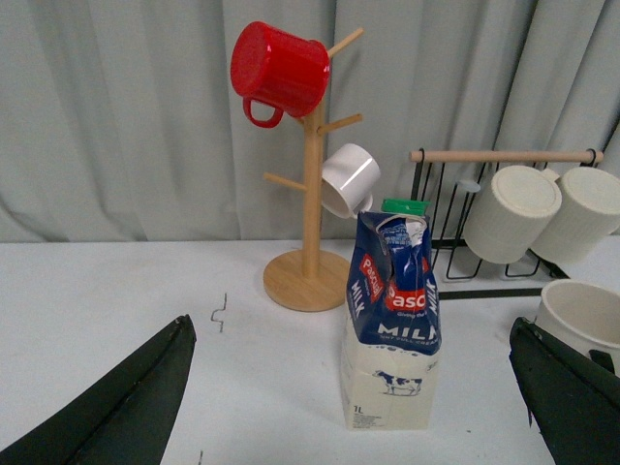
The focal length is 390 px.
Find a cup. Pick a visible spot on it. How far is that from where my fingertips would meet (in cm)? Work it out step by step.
Where the fingertips would meet: at (343, 320), depth ~ 10.2 cm
Cup: at (278, 68), depth ~ 32.7 cm
Ahead = object depth - fingertip depth = 32.7 - 10.2 = 22.5 cm
Right of the fingertips ~ -3.6 cm
Down from the fingertips ~ -16.6 cm
Total distance = sqrt(ahead**2 + right**2 + down**2) = sqrt(22.5**2 + (-3.6)**2 + (-16.6)**2) = 28.2 cm
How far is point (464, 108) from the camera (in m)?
0.490
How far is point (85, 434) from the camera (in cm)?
6.2
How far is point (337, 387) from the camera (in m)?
0.383
